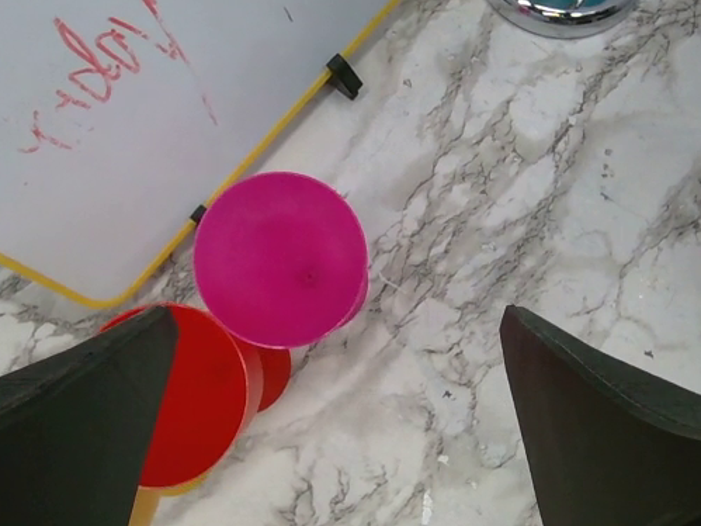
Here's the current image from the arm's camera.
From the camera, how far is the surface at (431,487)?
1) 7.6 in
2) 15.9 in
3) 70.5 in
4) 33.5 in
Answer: 2) 15.9 in
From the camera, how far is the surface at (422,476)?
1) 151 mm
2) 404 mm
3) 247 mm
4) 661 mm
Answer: 2) 404 mm
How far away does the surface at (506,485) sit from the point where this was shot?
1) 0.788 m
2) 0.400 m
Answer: 2) 0.400 m
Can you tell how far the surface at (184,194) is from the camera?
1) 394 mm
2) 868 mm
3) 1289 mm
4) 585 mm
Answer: 1) 394 mm
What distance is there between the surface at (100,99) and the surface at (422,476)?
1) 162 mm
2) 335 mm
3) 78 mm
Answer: 2) 335 mm
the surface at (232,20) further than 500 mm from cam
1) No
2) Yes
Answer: 1) No
